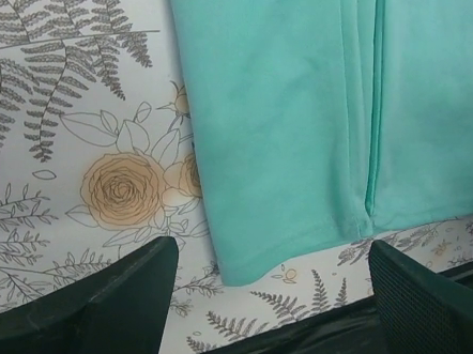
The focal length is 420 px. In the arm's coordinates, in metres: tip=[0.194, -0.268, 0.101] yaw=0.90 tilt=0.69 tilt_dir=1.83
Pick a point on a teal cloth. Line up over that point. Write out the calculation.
Teal cloth: pixel (351, 65)
Spot straight below the gripper: (202, 186)
Gap right in the image ≈ 0.086 m
Gap up in the image ≈ 0.059 m
Image right, in the arm's axes = (cos(yaw), sin(yaw)) = (cos(0.90), sin(0.90)) = (0.622, 0.783)
Image up, in the arm's axes = (-sin(yaw), cos(yaw)) = (-0.783, 0.622)
Move = gap right × image right + gap up × image up = 0.086 × (0.622, 0.783) + 0.059 × (-0.783, 0.622) = (0.007, 0.104) m
Target = tip + move = (0.194, -0.268) + (0.007, 0.104) = (0.201, -0.164) m
Distance to move = √(0.007² + 0.104²) = 0.104 m
Lined up before moving (within 0.02 m)? 0.104 ≥ 0.02, so no
